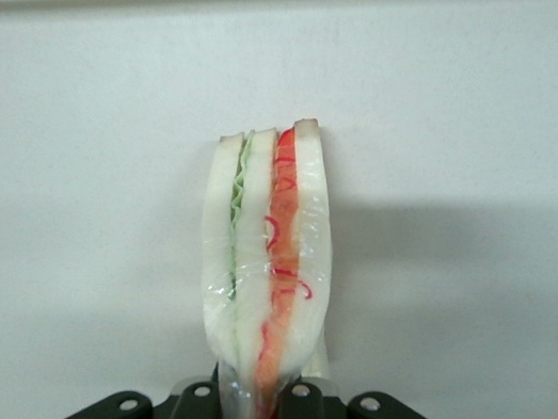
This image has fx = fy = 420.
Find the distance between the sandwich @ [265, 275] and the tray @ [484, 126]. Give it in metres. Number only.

0.136

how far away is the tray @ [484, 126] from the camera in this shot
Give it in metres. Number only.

0.199

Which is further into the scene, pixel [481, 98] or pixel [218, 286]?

pixel [481, 98]

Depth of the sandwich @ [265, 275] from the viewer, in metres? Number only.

0.142

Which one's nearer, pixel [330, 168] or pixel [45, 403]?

pixel [330, 168]

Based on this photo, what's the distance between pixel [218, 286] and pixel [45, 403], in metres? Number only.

0.182

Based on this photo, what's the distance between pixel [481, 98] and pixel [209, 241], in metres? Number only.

0.146

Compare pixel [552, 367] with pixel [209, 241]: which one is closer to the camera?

pixel [209, 241]

